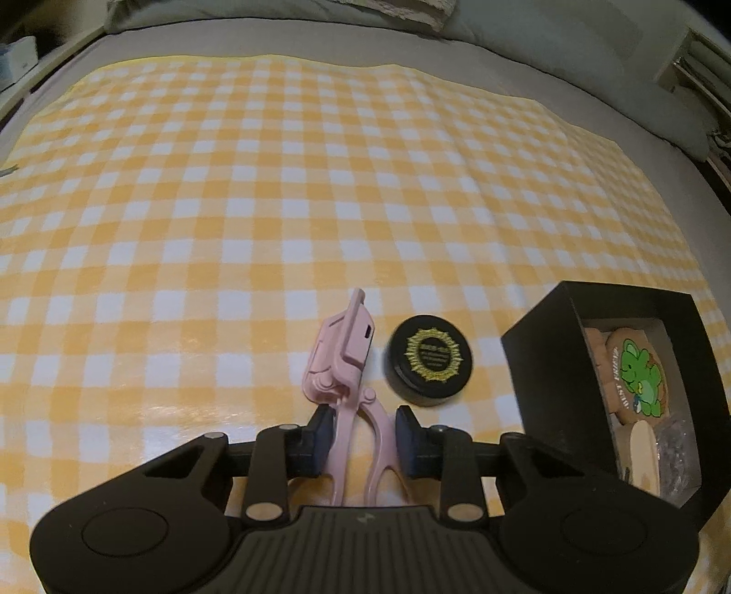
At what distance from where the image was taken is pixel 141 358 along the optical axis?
0.500 ft

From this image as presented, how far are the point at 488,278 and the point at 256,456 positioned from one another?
0.20 m

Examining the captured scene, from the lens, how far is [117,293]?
6.40 inches

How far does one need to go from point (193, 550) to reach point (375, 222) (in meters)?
0.23

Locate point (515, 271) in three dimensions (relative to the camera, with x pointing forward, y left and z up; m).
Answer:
(0.243, -0.116, 0.050)

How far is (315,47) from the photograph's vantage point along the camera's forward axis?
38.3cm

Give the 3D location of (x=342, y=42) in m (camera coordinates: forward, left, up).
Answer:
(0.411, 0.035, 0.487)

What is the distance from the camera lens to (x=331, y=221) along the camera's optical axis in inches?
8.91

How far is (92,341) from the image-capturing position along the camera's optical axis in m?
0.15

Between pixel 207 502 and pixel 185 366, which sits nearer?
pixel 207 502

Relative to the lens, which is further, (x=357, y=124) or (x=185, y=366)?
(x=357, y=124)

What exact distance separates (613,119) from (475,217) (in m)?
0.82

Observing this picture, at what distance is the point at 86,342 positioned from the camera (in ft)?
0.47

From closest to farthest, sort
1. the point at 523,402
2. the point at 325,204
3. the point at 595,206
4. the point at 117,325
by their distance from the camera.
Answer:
the point at 117,325
the point at 523,402
the point at 325,204
the point at 595,206

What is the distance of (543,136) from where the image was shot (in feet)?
1.22

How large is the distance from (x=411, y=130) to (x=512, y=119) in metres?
0.20

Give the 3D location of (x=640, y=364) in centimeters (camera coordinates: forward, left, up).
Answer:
(22.0, -23.6, -2.4)

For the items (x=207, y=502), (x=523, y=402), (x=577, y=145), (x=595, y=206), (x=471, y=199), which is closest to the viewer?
(x=207, y=502)

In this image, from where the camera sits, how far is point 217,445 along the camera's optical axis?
3.55 inches

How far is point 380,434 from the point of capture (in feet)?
0.52

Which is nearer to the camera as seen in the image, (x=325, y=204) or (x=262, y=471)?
(x=262, y=471)

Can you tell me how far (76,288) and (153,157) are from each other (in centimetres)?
13.4

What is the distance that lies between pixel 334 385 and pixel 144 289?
126mm
